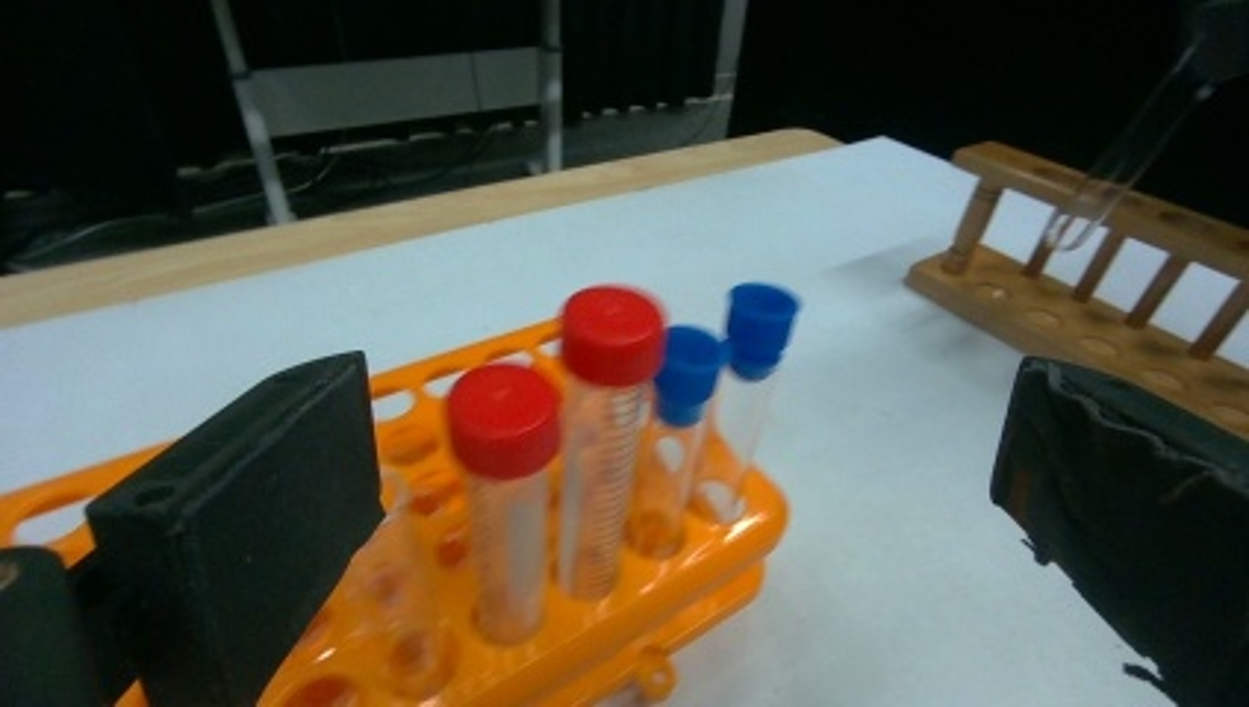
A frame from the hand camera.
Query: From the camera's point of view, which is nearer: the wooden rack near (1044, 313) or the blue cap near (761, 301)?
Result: the blue cap
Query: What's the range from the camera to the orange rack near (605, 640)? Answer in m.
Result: approx. 0.161 m
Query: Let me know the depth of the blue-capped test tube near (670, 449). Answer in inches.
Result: approx. 6.0 in
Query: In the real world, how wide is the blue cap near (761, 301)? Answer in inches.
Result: approx. 0.5 in
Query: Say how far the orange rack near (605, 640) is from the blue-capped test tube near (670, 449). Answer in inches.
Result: approx. 2.1 in
